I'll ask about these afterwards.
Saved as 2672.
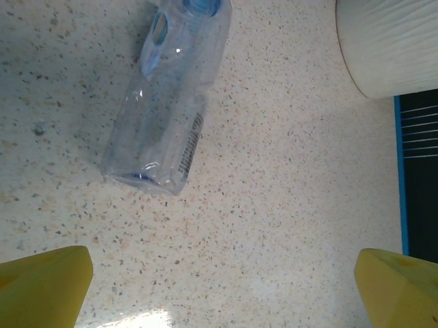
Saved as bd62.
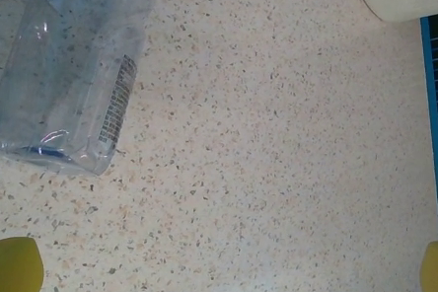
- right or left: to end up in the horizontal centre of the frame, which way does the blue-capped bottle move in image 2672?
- Right
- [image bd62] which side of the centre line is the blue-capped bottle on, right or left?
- Left
